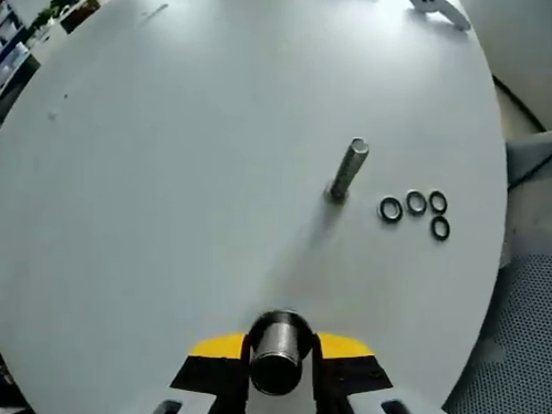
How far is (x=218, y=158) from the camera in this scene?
16.4cm

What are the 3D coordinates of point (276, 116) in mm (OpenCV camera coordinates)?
(0, -70, 172)

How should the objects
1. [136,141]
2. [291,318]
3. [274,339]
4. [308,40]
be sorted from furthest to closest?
[308,40] → [136,141] → [291,318] → [274,339]

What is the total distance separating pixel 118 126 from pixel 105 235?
109mm

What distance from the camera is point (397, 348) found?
11.8cm

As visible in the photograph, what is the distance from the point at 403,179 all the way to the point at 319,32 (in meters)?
0.192

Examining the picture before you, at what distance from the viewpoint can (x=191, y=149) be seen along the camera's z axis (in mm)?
168

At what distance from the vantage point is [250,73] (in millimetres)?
189

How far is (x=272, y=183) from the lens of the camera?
15.6cm

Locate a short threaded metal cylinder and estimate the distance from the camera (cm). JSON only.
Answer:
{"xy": [278, 351], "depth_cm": 7.2}

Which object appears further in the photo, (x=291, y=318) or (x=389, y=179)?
(x=389, y=179)

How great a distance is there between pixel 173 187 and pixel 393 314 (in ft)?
0.577

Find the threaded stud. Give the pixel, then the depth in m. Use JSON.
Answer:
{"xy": [346, 169], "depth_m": 0.108}

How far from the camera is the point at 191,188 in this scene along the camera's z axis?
0.520ft

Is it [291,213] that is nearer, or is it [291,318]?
[291,318]

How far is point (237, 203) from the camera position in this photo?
0.153 m

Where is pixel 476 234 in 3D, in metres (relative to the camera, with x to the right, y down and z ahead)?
(0.160, 0.016, 0.136)

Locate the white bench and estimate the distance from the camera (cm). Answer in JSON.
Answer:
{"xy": [185, 161], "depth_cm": 16.6}

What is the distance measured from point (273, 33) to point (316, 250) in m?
0.234

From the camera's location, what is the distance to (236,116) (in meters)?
0.174
